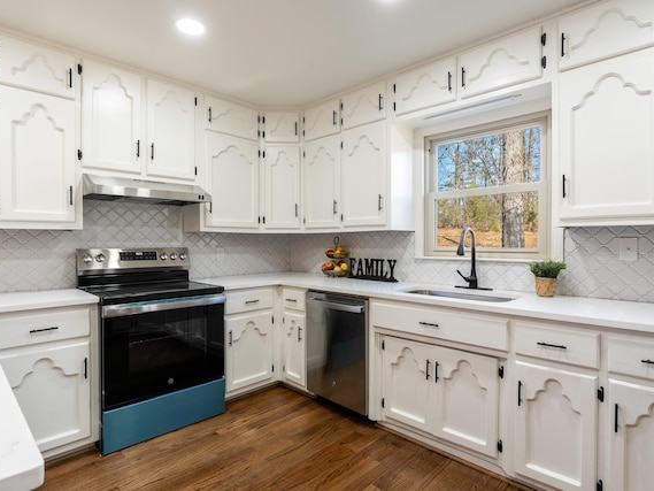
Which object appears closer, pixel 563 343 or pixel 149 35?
pixel 563 343

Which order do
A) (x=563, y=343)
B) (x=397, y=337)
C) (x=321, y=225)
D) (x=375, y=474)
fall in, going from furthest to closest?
(x=321, y=225) → (x=397, y=337) → (x=375, y=474) → (x=563, y=343)

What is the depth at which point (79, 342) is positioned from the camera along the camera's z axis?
222cm

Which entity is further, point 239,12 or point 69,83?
point 69,83

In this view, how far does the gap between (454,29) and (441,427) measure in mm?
2258

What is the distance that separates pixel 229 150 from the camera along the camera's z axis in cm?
320

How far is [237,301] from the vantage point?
290cm

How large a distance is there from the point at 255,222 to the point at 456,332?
6.50ft

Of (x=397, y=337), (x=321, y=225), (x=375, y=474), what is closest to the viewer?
(x=375, y=474)

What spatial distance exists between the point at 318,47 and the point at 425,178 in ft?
4.03

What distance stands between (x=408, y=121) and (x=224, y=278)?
6.48 feet

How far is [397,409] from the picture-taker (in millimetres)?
2377

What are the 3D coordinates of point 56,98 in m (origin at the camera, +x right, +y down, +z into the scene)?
(-1.62, -0.88, 2.37)

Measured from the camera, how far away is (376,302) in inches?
96.3

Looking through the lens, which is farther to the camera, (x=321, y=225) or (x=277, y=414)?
(x=321, y=225)

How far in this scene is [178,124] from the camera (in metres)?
2.90

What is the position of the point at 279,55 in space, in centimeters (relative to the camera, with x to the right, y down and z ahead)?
(-30, -123, 251)

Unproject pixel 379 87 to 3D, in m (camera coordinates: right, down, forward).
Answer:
(0.39, -1.16, 2.82)

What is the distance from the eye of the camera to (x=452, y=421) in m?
2.11

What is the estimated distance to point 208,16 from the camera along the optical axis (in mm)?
2075

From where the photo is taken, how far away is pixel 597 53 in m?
1.86

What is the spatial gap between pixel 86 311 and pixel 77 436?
70 centimetres

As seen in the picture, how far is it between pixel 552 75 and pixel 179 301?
8.34 ft
